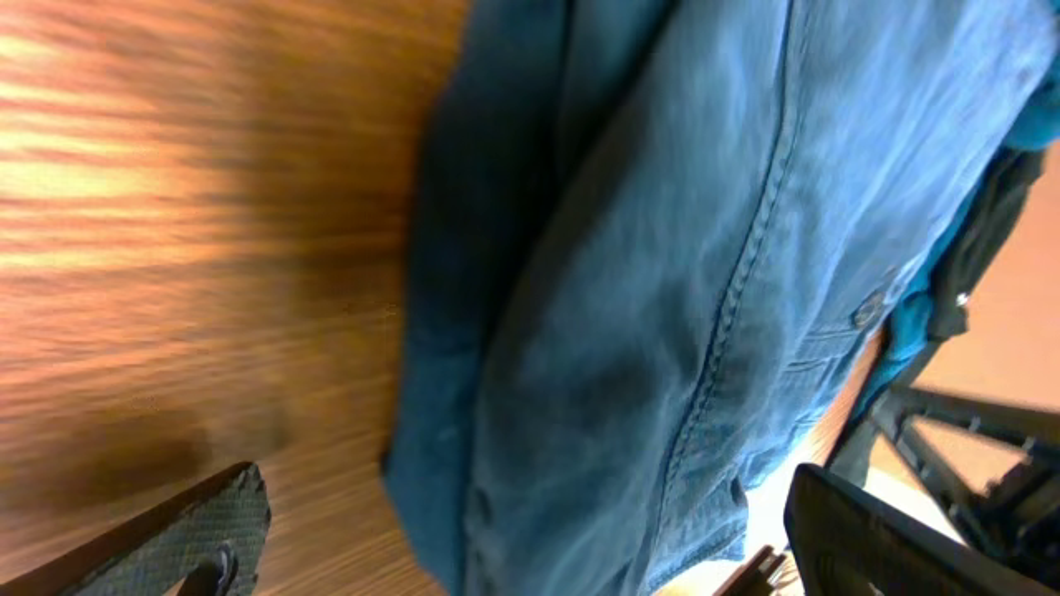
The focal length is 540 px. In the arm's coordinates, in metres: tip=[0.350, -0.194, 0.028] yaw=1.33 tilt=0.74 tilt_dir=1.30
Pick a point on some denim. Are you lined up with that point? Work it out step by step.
Denim: pixel (704, 159)
Where the gripper would land if lowered vertically: (403, 383)
Error right in the picture ≈ 0.080 m
Error up in the picture ≈ 0.043 m
Picture right, in the arm's axes = (cos(yaw), sin(yaw)) = (cos(1.33), sin(1.33)) = (0.238, 0.971)
Picture up, in the arm's axes = (-sin(yaw), cos(yaw)) = (-0.971, 0.238)
Move = error right × picture right + error up × picture up = 0.080 × (0.238, 0.971) + 0.043 × (-0.971, 0.238) = (-0.023, 0.088) m
Goal = tip + move = (0.350, -0.194) + (-0.023, 0.088) = (0.327, -0.106) m
Distance to move = √((-0.023)² + 0.088²) = 0.091 m
Lined up (within 0.02 m)? 0.091 ≥ 0.02, so no
